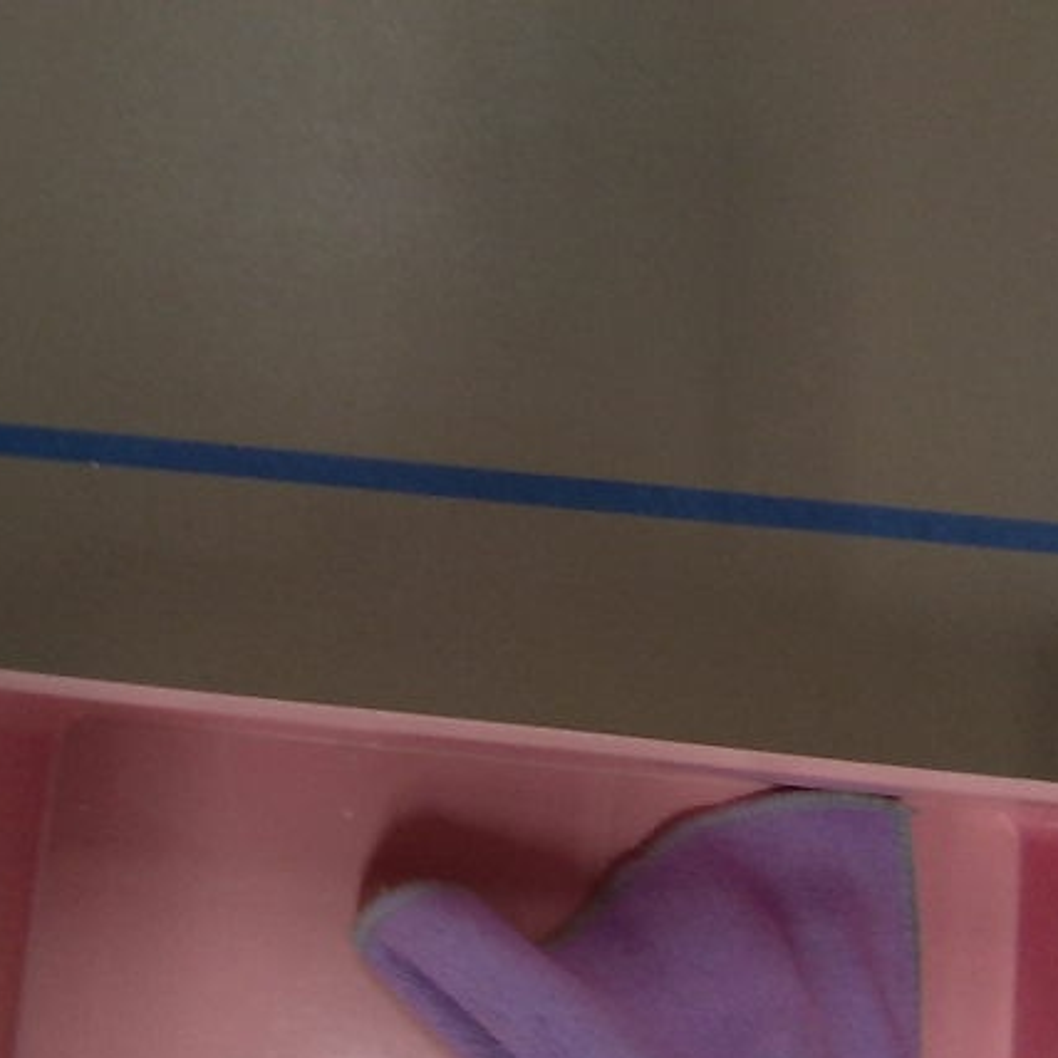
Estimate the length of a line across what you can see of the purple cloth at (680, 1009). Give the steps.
Actual size ≈ 14.6 cm
Edge pixels: (442, 1035), (915, 984)
Size in the image = sqrt((915 - 442)^2 + (1035 - 984)^2) = 476 px
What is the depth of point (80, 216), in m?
0.371
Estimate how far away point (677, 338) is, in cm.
37.4
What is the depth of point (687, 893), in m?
0.340
